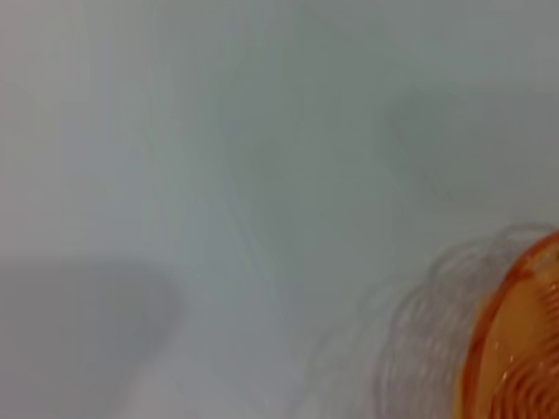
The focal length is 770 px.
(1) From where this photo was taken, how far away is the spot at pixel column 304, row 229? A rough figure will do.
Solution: 28 centimetres.
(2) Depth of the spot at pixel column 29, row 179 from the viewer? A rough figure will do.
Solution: 26 centimetres.
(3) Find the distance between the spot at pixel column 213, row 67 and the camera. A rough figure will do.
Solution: 30 centimetres.
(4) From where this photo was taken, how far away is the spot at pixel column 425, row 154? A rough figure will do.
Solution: 30 centimetres.
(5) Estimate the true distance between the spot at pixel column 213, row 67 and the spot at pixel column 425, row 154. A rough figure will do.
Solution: 9 centimetres.
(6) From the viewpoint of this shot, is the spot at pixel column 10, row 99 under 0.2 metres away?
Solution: No.
